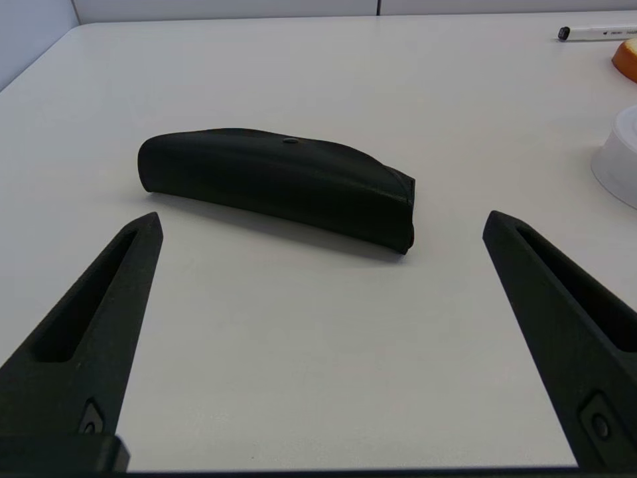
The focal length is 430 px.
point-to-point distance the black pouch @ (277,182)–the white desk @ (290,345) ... 98 millimetres
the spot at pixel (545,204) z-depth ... 290 millimetres
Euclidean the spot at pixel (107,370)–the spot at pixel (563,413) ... 90 millimetres
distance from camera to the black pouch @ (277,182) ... 254 millimetres
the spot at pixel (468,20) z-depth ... 585 millimetres
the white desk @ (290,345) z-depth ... 207 millimetres
